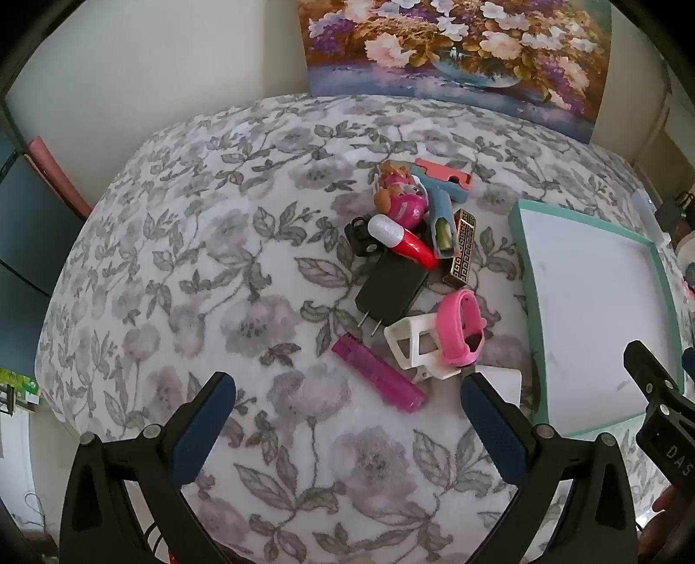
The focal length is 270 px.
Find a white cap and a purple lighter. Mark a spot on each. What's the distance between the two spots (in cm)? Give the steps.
White cap: pixel (382, 227), depth: about 18.8 cm
Purple lighter: pixel (392, 384), depth: about 18.9 cm
Difference across the image: about 11.6 cm
Depth difference = 18.9 - 18.8 = 0.1 cm
Distance = sqrt(difference across the image^2 + depth difference^2) = sqrt(11.6^2 + 0.1^2) = 11.6 cm
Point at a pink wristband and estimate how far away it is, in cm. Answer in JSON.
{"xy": [459, 332], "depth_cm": 16.3}
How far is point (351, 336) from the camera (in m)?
0.208
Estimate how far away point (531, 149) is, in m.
0.297
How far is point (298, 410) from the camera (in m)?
0.195
